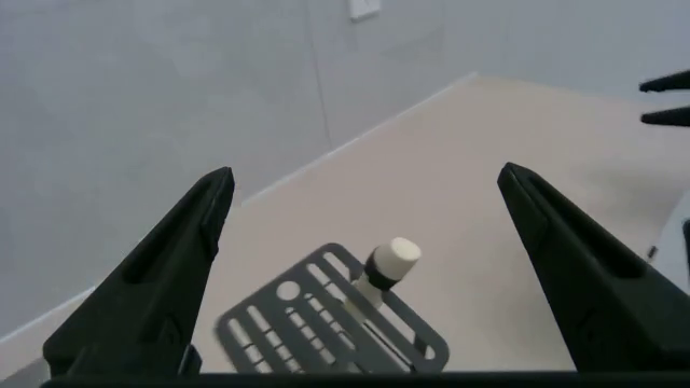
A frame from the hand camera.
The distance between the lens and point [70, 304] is 462 mm.
